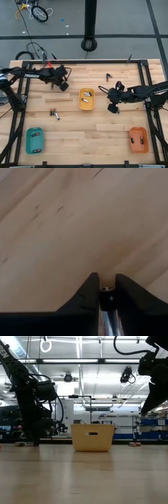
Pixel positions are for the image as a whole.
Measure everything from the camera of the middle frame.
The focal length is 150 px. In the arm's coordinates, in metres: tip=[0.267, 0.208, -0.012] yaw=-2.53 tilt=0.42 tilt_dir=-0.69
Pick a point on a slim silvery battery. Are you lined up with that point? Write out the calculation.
Slim silvery battery: at (109, 308)
Going straight down, the gripper lands at: (107, 279)
Offset right in the image ≈ 0.002 m
Offset up in the image ≈ -0.015 m
Image right, in the arm's axes = (cos(yaw), sin(yaw)) = (cos(-2.53), sin(-2.53)) = (-0.819, -0.574)
Image up, in the arm's axes = (-sin(yaw), cos(yaw)) = (0.574, -0.819)
Move = offset right × image right + offset up × image up = 0.002 × (-0.819, -0.574) + (-0.015) × (0.574, -0.819) = (-0.010, 0.011) m
New position = tip + move = (0.267, 0.208) + (-0.010, 0.011) = (0.257, 0.219) m
Length of the move = √((-0.010)² + 0.011²) = 0.015 m
Lined up (within 0.02 m)? 0.015 < 0.02, so yes
